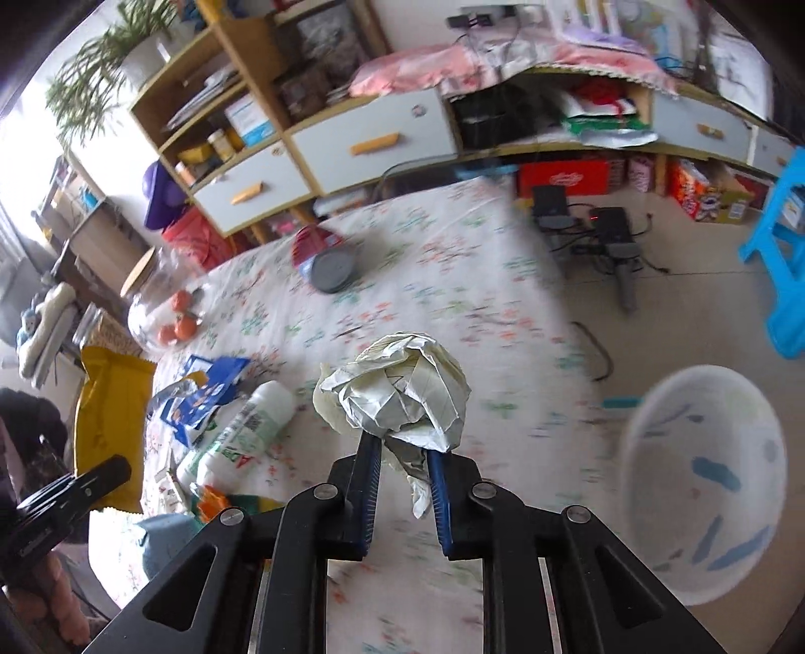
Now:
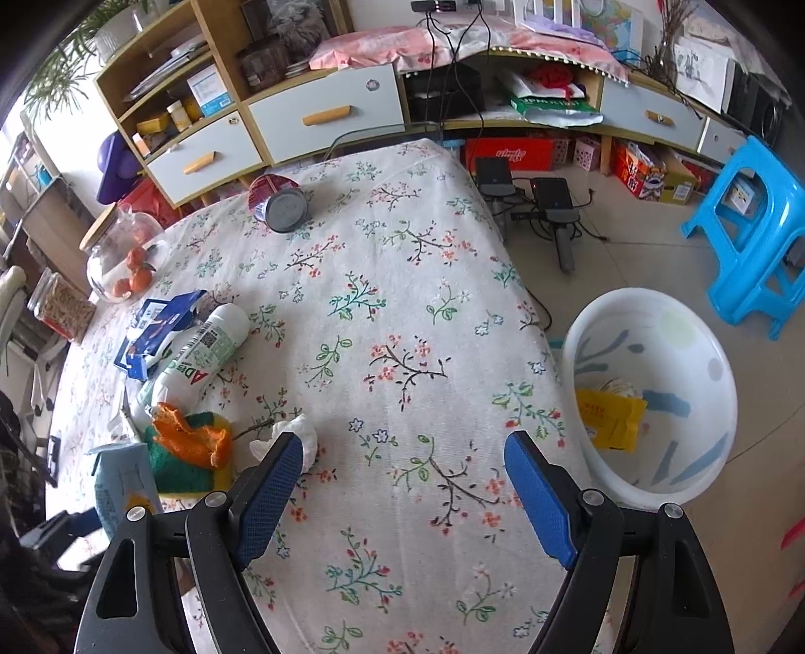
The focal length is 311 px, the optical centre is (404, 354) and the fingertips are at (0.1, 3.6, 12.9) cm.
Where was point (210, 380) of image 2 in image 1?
[256, 459]
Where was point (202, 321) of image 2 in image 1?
[246, 394]
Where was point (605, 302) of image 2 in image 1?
[674, 383]
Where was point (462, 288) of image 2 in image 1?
[522, 379]
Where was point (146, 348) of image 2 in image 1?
[190, 419]
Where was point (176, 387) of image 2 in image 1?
[221, 471]
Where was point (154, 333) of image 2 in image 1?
[198, 402]
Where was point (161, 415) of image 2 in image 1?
[207, 497]
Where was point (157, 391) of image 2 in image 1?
[202, 472]
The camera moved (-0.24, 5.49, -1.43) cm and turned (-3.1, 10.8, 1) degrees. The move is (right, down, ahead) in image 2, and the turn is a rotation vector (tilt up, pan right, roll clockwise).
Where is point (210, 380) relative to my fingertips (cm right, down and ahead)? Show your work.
Match in image 1: (256, 459)
Lens distortion: too large to triangulate
Depth by eye ≈ 20.9 cm
Right of the camera ≈ -15.2 cm
Down from the camera ≈ 2.1 cm
Offset = (right, down, depth) - fingertips = (-15.2, 2.1, 20.9) - (0.1, 3.6, 12.9) = (-15.3, -1.5, 8.0) cm
Between the fingers? no
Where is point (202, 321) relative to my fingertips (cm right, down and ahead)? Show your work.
Match in image 1: (246, 394)
Lens distortion: too large to triangulate
Depth by eye ≈ 23.0 cm
Right of the camera ≈ -17.8 cm
Down from the camera ≈ -2.9 cm
Offset = (right, down, depth) - fingertips = (-17.8, -2.9, 23.0) - (0.1, 3.6, 12.9) = (-17.9, -6.5, 10.1) cm
Between the fingers? no
